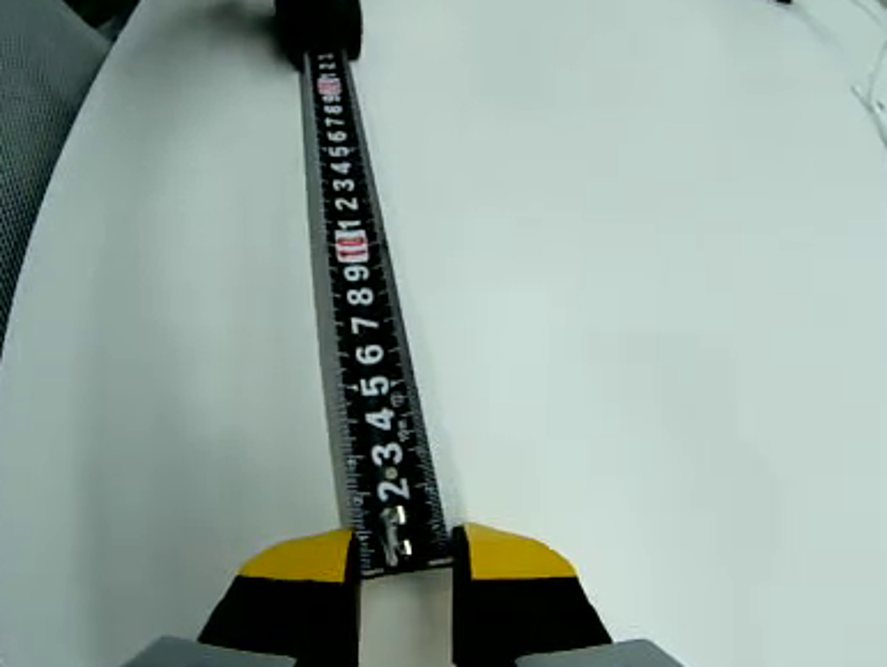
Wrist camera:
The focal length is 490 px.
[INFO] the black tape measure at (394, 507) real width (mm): 26
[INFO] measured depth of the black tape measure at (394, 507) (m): 0.118
